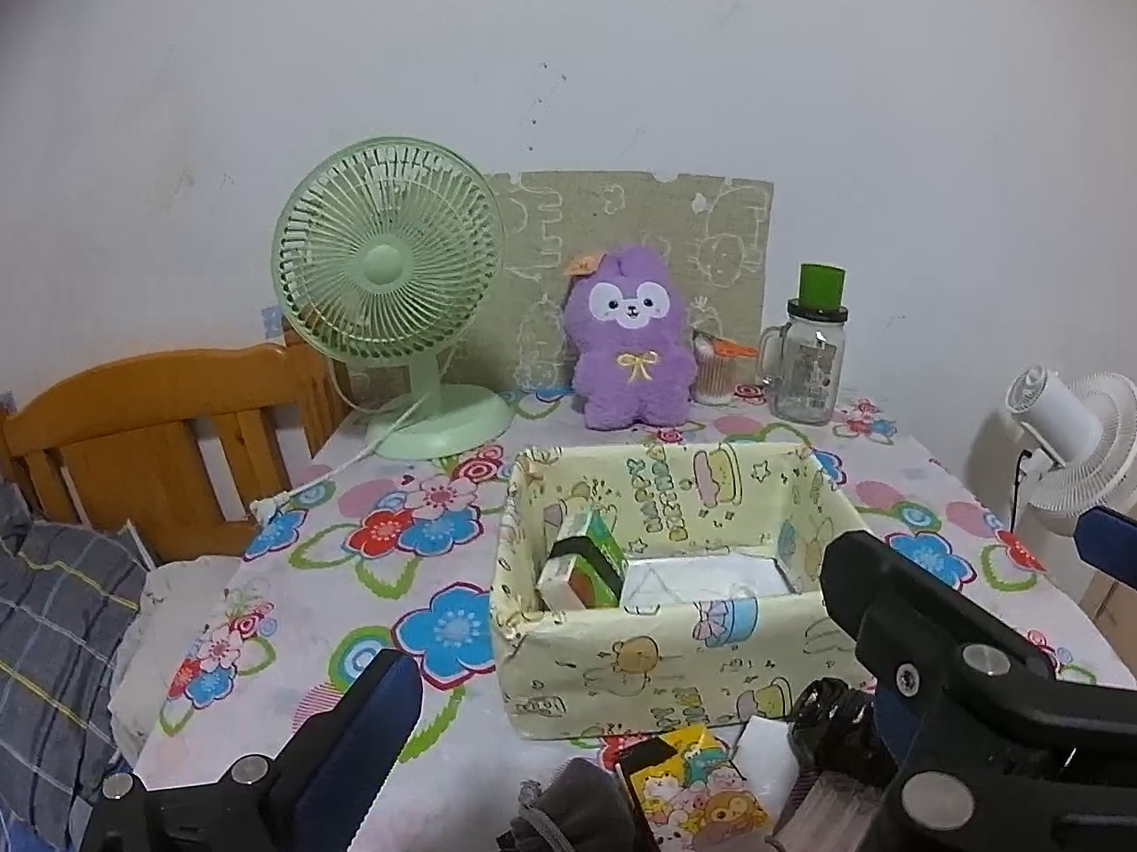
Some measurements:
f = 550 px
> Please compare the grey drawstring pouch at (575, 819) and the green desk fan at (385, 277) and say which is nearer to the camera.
grey drawstring pouch
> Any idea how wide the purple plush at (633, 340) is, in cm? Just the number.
13.4
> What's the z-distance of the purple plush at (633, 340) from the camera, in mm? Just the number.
569
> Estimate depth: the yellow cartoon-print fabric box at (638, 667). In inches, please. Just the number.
9.1
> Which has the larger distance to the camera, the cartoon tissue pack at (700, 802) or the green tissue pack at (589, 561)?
green tissue pack
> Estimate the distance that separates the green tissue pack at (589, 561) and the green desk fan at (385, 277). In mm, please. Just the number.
295
